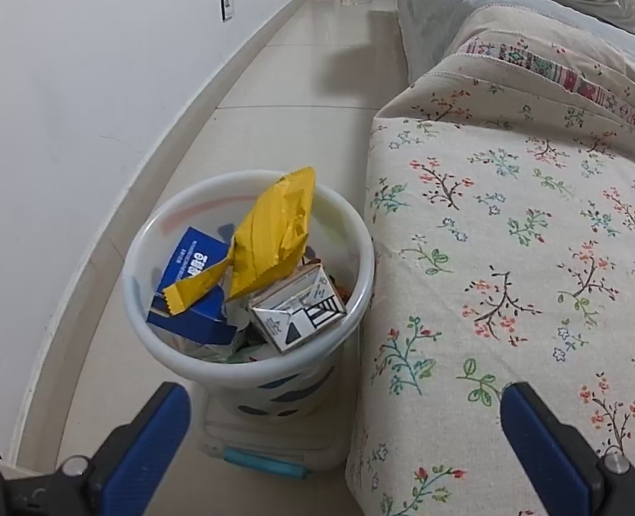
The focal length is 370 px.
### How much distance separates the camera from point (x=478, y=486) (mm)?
146 mm

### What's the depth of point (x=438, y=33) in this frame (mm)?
546 mm

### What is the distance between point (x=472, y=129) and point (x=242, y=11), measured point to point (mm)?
1160 mm

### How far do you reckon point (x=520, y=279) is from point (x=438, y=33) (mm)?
531 mm

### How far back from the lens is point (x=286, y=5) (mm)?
1604 mm

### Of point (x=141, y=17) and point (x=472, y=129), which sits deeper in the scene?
Point (x=141, y=17)

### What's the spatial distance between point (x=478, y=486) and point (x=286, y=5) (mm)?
2061 mm

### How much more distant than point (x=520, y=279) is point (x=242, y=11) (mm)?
875 mm

